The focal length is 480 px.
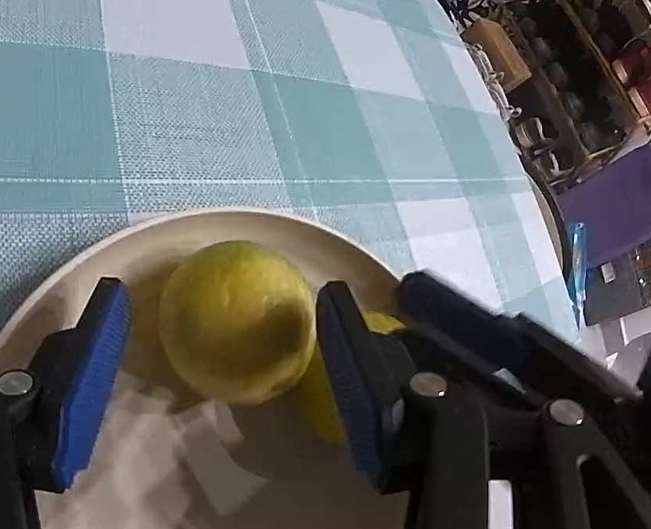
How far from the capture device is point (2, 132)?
5.48 inches

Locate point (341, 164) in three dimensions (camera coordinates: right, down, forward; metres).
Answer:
(0.009, -0.052, 0.249)

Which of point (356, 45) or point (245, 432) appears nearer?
point (245, 432)

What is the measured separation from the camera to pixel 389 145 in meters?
0.281

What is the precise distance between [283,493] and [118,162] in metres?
0.141

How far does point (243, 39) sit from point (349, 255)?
133mm

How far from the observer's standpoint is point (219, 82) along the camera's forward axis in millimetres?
213

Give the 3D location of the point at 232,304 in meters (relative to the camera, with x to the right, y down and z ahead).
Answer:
(-0.025, 0.011, 0.131)

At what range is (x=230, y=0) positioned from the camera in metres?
0.237

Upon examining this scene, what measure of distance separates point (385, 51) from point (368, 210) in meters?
0.143

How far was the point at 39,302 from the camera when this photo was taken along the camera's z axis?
0.366ft

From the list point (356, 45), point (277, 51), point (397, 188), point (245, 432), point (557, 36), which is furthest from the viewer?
point (557, 36)

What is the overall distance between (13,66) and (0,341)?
115 millimetres

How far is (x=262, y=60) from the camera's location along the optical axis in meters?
0.236

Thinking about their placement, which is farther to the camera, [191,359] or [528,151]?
[528,151]

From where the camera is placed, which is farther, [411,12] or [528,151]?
[528,151]

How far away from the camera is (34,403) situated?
0.247 feet

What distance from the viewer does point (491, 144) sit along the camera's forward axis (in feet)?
1.241

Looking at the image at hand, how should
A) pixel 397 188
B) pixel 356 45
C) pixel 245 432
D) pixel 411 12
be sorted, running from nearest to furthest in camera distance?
pixel 245 432
pixel 397 188
pixel 356 45
pixel 411 12

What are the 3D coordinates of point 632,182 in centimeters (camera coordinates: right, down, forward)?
(97.7, -19.1, 127.9)

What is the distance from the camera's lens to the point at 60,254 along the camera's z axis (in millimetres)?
144

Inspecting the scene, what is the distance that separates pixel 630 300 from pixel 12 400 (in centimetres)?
179.6

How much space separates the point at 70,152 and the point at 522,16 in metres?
1.805
